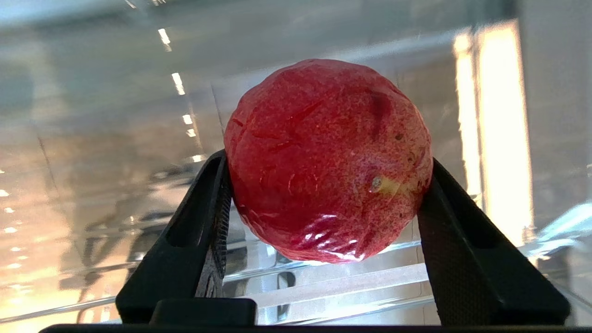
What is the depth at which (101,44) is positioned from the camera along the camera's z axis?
0.719 feet

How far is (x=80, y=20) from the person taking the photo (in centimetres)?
21.2

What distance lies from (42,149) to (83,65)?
76mm

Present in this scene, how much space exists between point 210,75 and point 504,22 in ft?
0.723

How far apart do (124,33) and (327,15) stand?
0.151m

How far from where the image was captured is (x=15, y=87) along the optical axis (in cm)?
22.2

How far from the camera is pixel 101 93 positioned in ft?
0.743

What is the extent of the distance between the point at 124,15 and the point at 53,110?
3.59 inches

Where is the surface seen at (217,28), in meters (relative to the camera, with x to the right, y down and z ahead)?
(-0.057, -0.103, 0.221)

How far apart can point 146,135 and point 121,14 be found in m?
0.088

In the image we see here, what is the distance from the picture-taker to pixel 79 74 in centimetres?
22.3

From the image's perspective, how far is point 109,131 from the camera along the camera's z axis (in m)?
0.233

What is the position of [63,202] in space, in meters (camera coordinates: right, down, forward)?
(-0.187, 0.028, 0.240)

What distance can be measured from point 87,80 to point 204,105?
8.9cm

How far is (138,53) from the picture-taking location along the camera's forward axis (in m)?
0.222

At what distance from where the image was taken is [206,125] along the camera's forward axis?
0.763 feet

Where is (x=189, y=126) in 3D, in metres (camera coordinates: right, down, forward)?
(-0.082, -0.032, 0.233)

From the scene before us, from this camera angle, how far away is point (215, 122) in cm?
23.2
